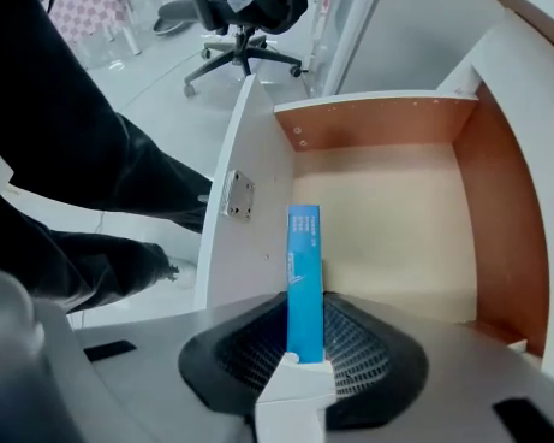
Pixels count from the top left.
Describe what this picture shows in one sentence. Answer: A gripper holds a slim blue box over an open white drawer with a bare interior, while a person in dark trousers stands nearby and an office chair sits in the background.
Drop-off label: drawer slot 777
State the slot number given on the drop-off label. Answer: The drop-off label gives slot 777.
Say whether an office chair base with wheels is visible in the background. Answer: Yes, it is.
How far is the surface at [168, 273] from the surface at [240, 58]? Measure in mm. A rough figure will do. Answer: 998 mm or so.
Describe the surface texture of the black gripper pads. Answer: The black pads have a grid-like, perforated texture.
ok so the slim blue box seen at [303, 270] and the surface at [152, 119], which one is further away from the camera in this shot Answer: The surface at [152, 119] is more distant.
Any idea how far the slim blue box seen at [303, 270] is from the surface at [438, 196]? Measure in mm. A rough figure will do. Answer: Just about 229 mm.
